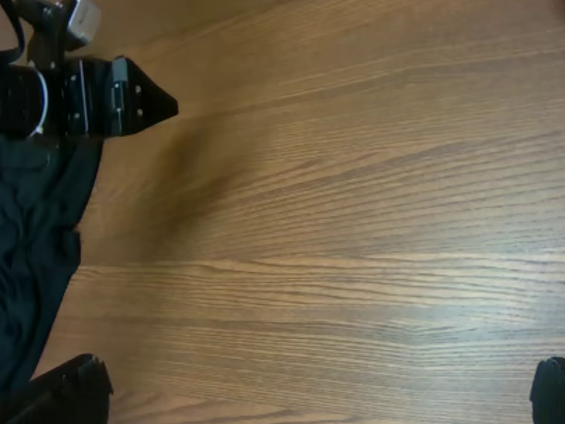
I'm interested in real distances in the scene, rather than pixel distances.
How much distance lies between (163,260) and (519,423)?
455 mm

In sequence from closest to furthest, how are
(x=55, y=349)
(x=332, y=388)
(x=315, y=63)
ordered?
(x=332, y=388), (x=315, y=63), (x=55, y=349)

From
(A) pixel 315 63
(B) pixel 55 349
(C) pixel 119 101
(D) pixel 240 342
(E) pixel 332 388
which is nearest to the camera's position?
(C) pixel 119 101

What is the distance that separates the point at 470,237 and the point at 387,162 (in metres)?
0.126

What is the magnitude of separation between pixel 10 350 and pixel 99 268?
6.64 inches

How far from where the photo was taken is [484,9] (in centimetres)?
50.0

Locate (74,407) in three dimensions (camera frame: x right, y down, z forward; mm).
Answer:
(-38, 36, 86)

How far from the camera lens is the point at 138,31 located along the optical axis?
0.740 meters

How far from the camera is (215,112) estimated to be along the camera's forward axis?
0.652 m

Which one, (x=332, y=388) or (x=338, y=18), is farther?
(x=338, y=18)

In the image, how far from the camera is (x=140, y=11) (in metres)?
0.693

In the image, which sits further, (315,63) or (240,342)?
(315,63)

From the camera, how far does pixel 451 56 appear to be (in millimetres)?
504

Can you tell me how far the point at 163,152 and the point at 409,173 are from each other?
0.367 meters

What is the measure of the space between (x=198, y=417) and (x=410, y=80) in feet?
1.521

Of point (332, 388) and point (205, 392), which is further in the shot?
point (205, 392)

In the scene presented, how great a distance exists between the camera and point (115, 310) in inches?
25.03

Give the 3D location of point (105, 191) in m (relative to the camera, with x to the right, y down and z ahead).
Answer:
(-0.268, -0.031, 0.712)

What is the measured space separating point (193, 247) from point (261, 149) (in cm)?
15.6

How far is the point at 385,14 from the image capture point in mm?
562

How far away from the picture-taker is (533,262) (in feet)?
1.334

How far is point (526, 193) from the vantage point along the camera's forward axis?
426 millimetres

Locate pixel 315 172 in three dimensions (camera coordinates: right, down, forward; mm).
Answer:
(41, -48, 547)
